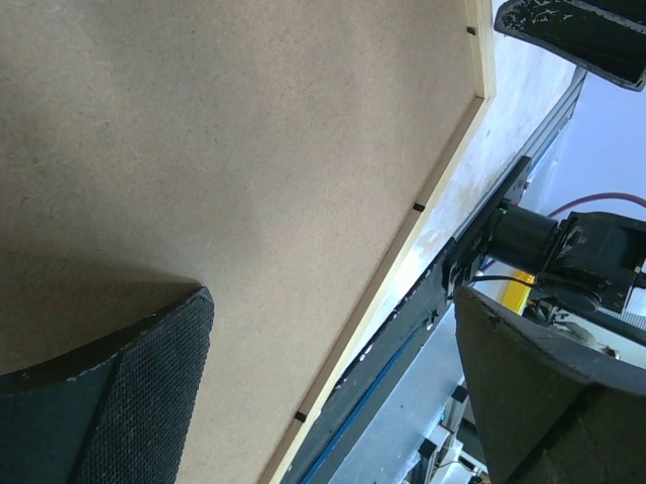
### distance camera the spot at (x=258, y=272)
Approximately 0.174 m

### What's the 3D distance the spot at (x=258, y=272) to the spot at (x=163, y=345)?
Approximately 0.070 m

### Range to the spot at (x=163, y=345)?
Approximately 0.107 m

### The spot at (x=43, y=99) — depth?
Approximately 0.092 m

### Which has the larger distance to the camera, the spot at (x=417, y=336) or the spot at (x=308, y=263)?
The spot at (x=417, y=336)

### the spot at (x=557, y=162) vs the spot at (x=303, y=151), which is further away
The spot at (x=557, y=162)

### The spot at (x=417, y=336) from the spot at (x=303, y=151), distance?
Approximately 0.306 m

